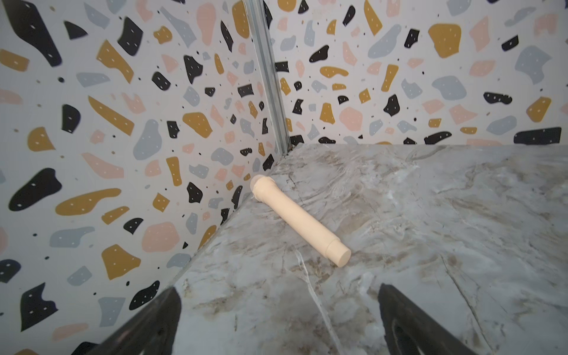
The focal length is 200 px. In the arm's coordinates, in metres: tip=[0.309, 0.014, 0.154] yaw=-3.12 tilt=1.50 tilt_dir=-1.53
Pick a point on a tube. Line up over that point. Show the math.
Tube: pixel (318, 235)
Spot straight below the gripper: below the image
Gap right in the image ≈ 0.036 m
Gap up in the image ≈ 0.144 m
Image right, in the arm's axes = (cos(yaw), sin(yaw)) = (cos(-3.12), sin(-3.12)) = (-1.000, -0.022)
Image up, in the arm's axes = (-sin(yaw), cos(yaw)) = (0.022, -1.000)
Move = gap right * image right + gap up * image up = 0.036 * (-1.000, -0.022) + 0.144 * (0.022, -1.000) = (-0.033, -0.145) m
Target = tip + move = (0.309, 0.014) + (-0.033, -0.145) = (0.276, -0.131) m
Distance to move = sqrt((-0.033)^2 + (-0.145)^2) = 0.149 m
Already lined up (within 0.02 m)? 0.149 >= 0.02, so no
